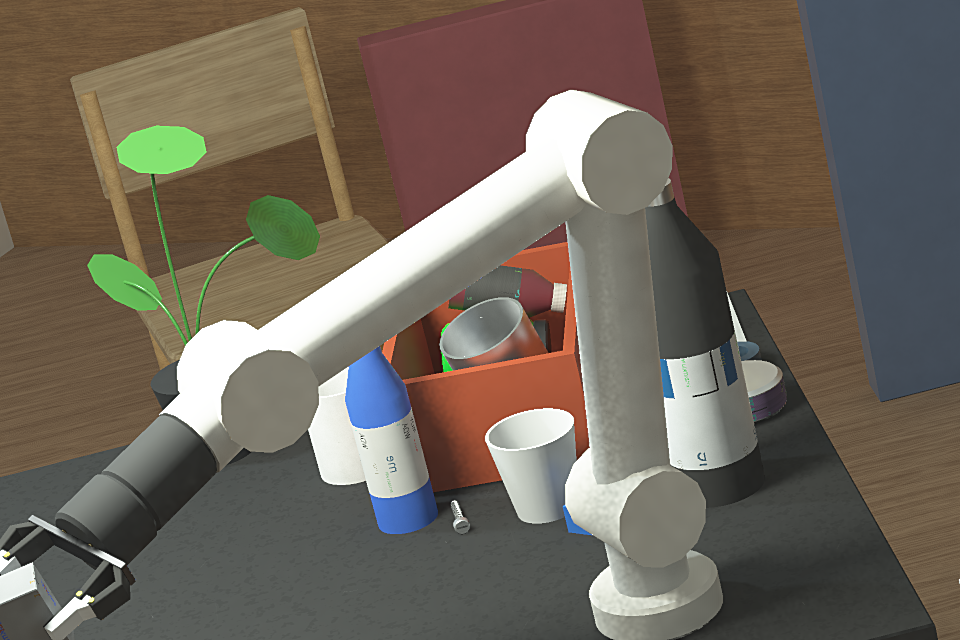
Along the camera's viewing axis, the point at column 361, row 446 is 2.73 m out.
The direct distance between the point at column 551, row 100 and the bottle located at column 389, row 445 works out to 0.48 m.
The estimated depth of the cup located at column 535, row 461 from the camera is 2.67 m.
